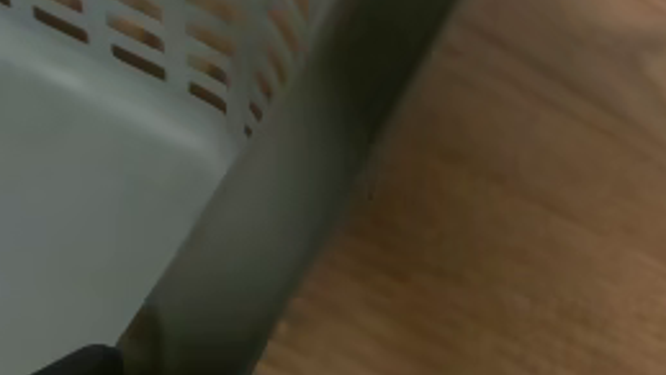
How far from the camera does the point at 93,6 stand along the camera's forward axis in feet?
1.155

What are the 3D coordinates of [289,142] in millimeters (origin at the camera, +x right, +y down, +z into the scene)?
(-6, -7, 128)

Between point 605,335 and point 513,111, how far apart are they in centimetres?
12.5

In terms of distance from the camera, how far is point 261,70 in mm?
328

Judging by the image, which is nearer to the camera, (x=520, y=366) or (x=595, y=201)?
(x=520, y=366)

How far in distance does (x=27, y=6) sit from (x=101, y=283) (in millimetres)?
121

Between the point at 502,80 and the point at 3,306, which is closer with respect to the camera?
the point at 3,306

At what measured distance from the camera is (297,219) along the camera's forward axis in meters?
0.122

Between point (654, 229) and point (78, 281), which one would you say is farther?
point (654, 229)

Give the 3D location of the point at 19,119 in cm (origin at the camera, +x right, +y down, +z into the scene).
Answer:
(-13.5, -3.2, 40.8)

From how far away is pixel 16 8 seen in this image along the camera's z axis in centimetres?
38.6

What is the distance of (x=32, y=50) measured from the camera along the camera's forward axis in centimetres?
40.9

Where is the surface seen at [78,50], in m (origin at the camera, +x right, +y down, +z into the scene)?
(-0.109, -0.062, 0.396)

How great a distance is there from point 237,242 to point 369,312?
28.5cm

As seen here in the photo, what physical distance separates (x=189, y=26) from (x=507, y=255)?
188mm

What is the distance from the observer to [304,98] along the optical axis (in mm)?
131

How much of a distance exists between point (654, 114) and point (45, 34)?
0.306 m

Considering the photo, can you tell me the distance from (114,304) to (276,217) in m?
0.279

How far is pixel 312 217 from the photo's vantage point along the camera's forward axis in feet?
0.402

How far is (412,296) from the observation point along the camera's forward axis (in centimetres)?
40.4

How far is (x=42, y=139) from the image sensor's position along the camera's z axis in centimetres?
40.6
